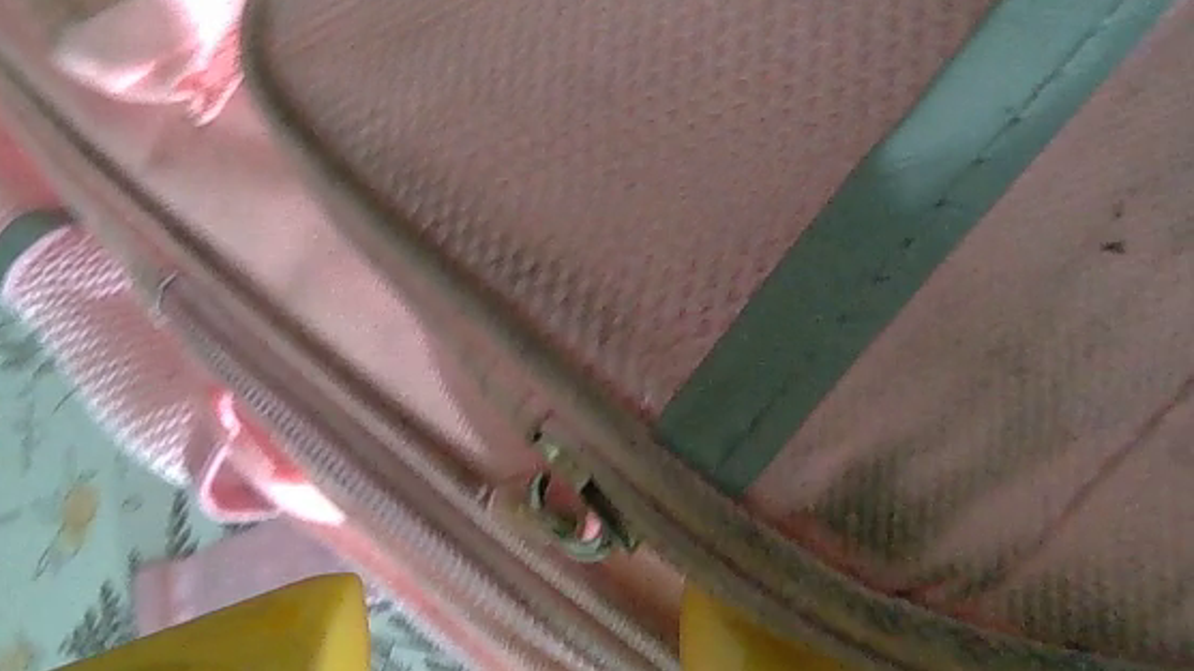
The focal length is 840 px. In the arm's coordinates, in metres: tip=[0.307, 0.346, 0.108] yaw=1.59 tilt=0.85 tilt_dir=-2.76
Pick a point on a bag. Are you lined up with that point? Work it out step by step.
Bag: at (687, 200)
Spot straight below the gripper: (563, 613)
Offset right in the picture ≈ 0.026 m
Offset up in the picture ≈ 0.038 m
Picture right, in the arm's axes = (cos(yaw), sin(yaw)) = (cos(1.59), sin(1.59)) = (-0.019, 1.000)
Picture up, in the arm's axes = (-sin(yaw), cos(yaw)) = (-1.000, -0.019)
Move = offset right × picture right + offset up × picture up = 0.026 × (-0.019, 1.000) + 0.038 × (-1.000, -0.019) = (-0.038, 0.025) m
Goal = tip + move = (0.307, 0.346) + (-0.038, 0.025) = (0.269, 0.371) m
Length of the move = √((-0.038)² + 0.025²) = 0.045 m
Lined up (within 0.02 m)? 0.045 ≥ 0.02, so no
